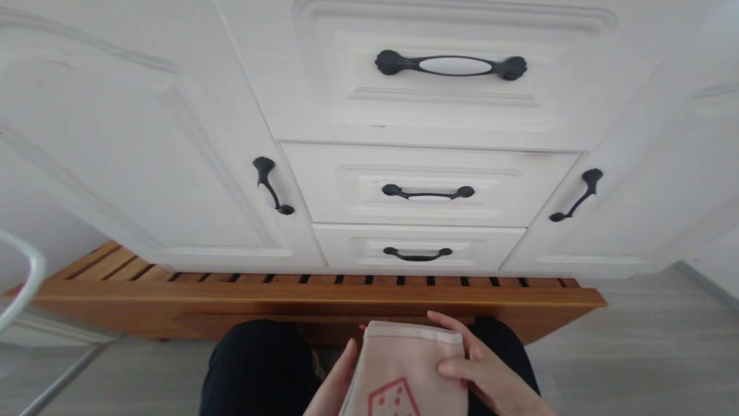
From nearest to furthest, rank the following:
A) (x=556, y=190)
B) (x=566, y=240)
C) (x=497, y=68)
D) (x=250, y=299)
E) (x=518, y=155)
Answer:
(x=497, y=68)
(x=518, y=155)
(x=556, y=190)
(x=566, y=240)
(x=250, y=299)

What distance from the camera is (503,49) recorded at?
6.32 inches

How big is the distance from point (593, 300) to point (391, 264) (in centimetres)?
50.2

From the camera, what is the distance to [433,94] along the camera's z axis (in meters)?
0.20

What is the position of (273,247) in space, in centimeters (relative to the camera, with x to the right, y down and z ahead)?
(-19.4, 10.8, 53.6)

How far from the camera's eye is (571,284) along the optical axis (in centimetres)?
55.2

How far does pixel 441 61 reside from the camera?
0.527ft

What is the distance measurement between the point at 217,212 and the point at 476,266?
21.50 inches

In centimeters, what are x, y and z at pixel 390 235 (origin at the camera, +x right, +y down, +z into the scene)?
(4.3, 6.9, 44.5)

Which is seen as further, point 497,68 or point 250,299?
point 250,299

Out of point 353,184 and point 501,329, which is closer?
point 353,184

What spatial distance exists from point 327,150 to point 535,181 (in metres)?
0.30

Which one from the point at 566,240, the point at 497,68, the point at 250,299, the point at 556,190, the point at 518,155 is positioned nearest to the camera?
the point at 497,68

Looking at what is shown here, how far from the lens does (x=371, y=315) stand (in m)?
0.68

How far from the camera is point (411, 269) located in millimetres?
567

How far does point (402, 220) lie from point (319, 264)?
0.926 feet

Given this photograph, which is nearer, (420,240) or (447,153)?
(447,153)

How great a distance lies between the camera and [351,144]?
276 millimetres

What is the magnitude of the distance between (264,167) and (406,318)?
0.63 meters

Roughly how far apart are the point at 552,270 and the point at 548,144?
49.6 cm

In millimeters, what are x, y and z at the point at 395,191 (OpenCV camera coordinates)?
(40, -32, 331)

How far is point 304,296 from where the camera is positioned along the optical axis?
0.67 meters

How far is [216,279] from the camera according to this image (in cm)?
70.9
